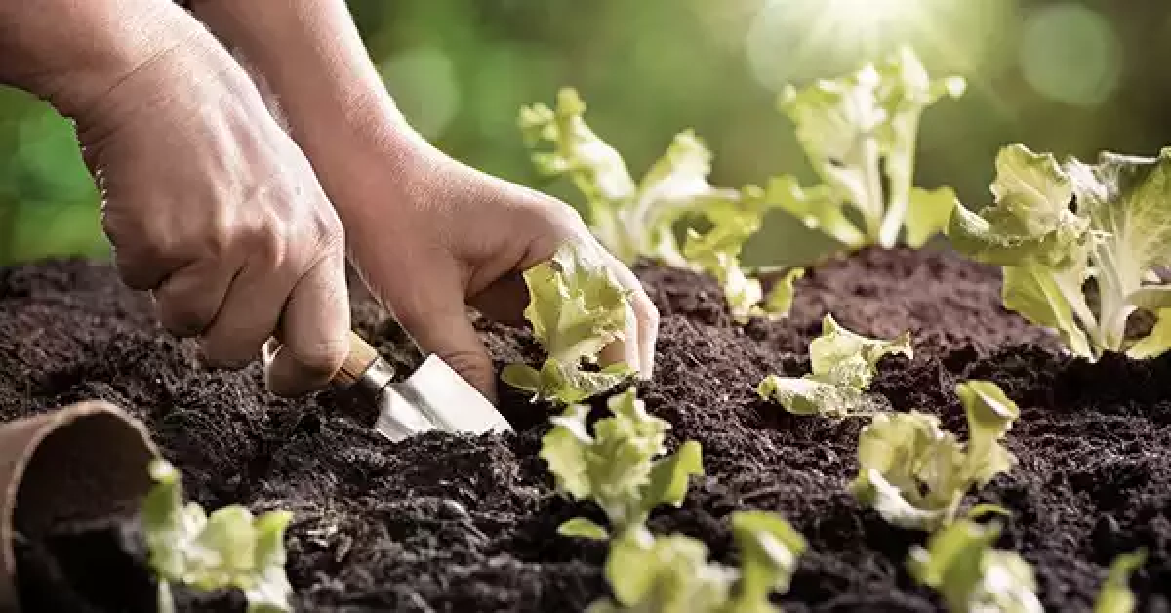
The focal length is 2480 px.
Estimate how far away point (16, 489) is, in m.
0.879
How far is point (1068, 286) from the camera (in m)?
1.173
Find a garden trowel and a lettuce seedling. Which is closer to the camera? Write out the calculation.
Garden trowel: pixel (416, 395), depth ≈ 109.1 cm
Lettuce seedling: pixel (615, 186), depth ≈ 149.5 cm
Comparison: 109.1 < 149.5
Answer: garden trowel
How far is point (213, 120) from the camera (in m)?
1.003
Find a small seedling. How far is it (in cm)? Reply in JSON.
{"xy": [867, 155], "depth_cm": 149.6}
